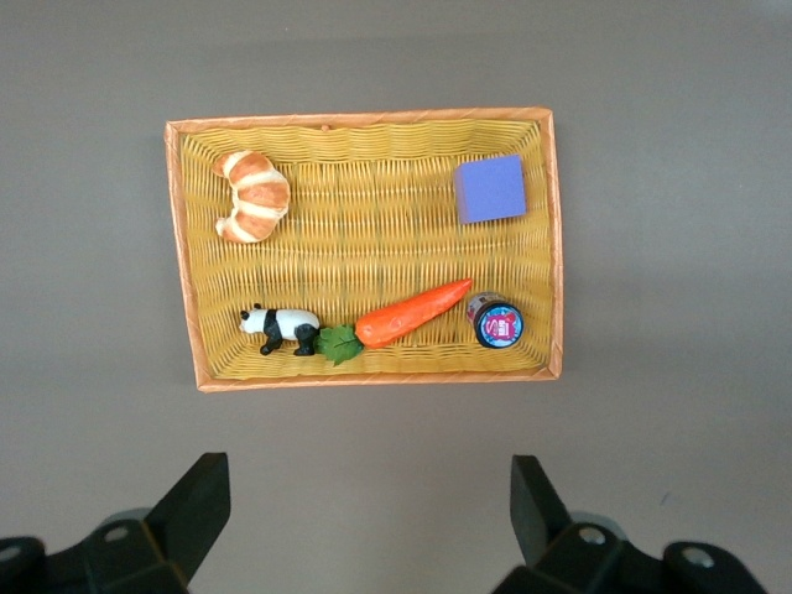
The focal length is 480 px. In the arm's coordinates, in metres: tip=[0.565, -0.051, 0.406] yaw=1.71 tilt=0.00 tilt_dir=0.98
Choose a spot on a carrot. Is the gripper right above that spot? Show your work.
Carrot: at (386, 324)
Where the gripper would land: (390, 328)
Error right in the picture ≈ -0.004 m
Error up in the picture ≈ 0.005 m
Picture right, in the arm's axes = (cos(yaw), sin(yaw)) = (cos(1.71), sin(1.71)) = (-0.139, 0.990)
Picture up, in the arm's axes = (-sin(yaw), cos(yaw)) = (-0.990, -0.139)
Move = error right × picture right + error up × picture up = -0.004 × (-0.139, 0.990) + 0.005 × (-0.990, -0.139) = (-0.004, -0.005) m
Goal = tip + move = (0.565, -0.051) + (-0.004, -0.005) = (0.561, -0.056) m
Distance to move = √((-0.004)² + (-0.005)²) = 0.006 m
Lined up (within 0.02 m)? 0.006 < 0.02, so yes
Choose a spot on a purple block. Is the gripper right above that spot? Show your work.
Purple block: at (490, 191)
Where the gripper would land: (390, 328)
Error right in the picture ≈ 0.104 m
Error up in the picture ≈ 0.144 m
Picture right, in the arm's axes = (cos(yaw), sin(yaw)) = (cos(1.71), sin(1.71)) = (-0.139, 0.990)
Picture up, in the arm's axes = (-sin(yaw), cos(yaw)) = (-0.990, -0.139)
Move = error right × picture right + error up × picture up = 0.104 × (-0.139, 0.990) + 0.144 × (-0.990, -0.139) = (-0.157, 0.083) m
Goal = tip + move = (0.565, -0.051) + (-0.157, 0.083) = (0.408, 0.032) m
Distance to move = √((-0.157)² + 0.083²) = 0.178 m
Lined up (within 0.02 m)? 0.178 ≥ 0.02, so no
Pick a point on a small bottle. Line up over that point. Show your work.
Small bottle: at (496, 321)
Where the gripper would land: (390, 328)
Error right in the picture ≈ 0.107 m
Error up in the picture ≈ 0.013 m
Picture right, in the arm's axes = (cos(yaw), sin(yaw)) = (cos(1.71), sin(1.71)) = (-0.139, 0.990)
Picture up, in the arm's axes = (-sin(yaw), cos(yaw)) = (-0.990, -0.139)
Move = error right × picture right + error up × picture up = 0.107 × (-0.139, 0.990) + 0.013 × (-0.990, -0.139) = (-0.028, 0.104) m
Goal = tip + move = (0.565, -0.051) + (-0.028, 0.104) = (0.537, 0.053) m
Distance to move = √((-0.028)² + 0.104²) = 0.108 m
Lined up before the move (within 0.02 m)? 0.108 ≥ 0.02, so no
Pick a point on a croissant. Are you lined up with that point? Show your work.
Croissant: at (260, 188)
Where the gripper would land: (390, 328)
Error right in the picture ≈ -0.132 m
Error up in the picture ≈ 0.152 m
Picture right, in the arm's axes = (cos(yaw), sin(yaw)) = (cos(1.71), sin(1.71)) = (-0.139, 0.990)
Picture up, in the arm's axes = (-sin(yaw), cos(yaw)) = (-0.990, -0.139)
Move = error right × picture right + error up × picture up = -0.132 × (-0.139, 0.990) + 0.152 × (-0.990, -0.139) = (-0.132, -0.152) m
Goal = tip + move = (0.565, -0.051) + (-0.132, -0.152) = (0.433, -0.203) m
Distance to move = √((-0.132)² + (-0.152)²) = 0.201 m
Lined up (within 0.02 m)? 0.201 ≥ 0.02, so no
